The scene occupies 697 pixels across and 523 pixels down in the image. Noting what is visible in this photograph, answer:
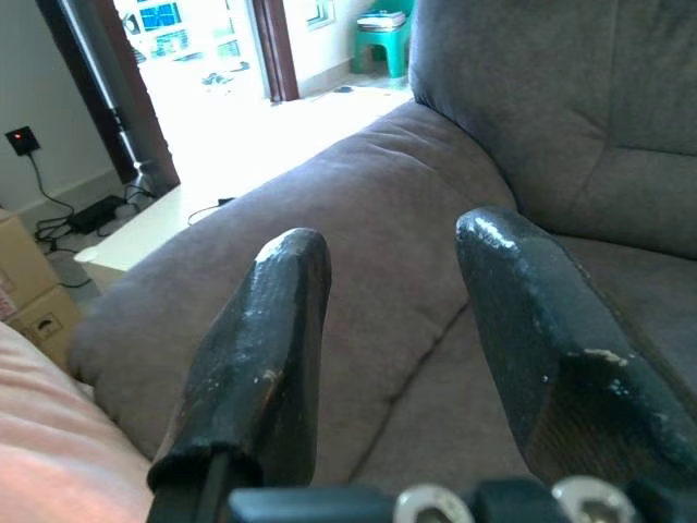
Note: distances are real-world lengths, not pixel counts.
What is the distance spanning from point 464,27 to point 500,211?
57.7 cm

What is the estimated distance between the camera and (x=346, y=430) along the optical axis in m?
0.338

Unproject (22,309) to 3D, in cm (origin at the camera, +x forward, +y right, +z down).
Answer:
(88.1, -66.0, 11.6)

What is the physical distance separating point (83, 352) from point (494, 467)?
0.333m

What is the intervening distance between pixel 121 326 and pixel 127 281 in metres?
0.051

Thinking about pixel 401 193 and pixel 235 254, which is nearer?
pixel 235 254

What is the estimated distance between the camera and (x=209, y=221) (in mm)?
426

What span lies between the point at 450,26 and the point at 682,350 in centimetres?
46.8

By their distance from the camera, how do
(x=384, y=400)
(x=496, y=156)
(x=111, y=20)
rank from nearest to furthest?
1. (x=384, y=400)
2. (x=496, y=156)
3. (x=111, y=20)

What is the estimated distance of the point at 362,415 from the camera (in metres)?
0.349

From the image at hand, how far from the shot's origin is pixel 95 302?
1.205 ft

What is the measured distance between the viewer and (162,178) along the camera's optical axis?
1.008 metres

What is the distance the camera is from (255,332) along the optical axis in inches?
2.40

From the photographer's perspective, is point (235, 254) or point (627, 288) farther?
point (627, 288)

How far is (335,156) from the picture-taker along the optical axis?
53.6 cm

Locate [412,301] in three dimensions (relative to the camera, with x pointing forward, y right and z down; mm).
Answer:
(416, 62, 46)

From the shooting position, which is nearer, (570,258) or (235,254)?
(570,258)

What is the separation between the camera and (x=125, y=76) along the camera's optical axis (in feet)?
2.953

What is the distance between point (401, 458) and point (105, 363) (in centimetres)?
24.5

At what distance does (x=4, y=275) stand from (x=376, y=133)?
781 millimetres

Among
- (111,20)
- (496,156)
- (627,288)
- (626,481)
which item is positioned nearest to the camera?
(626,481)

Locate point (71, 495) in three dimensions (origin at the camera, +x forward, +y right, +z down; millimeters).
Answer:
(240, -153, 134)

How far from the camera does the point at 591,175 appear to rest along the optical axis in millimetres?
534
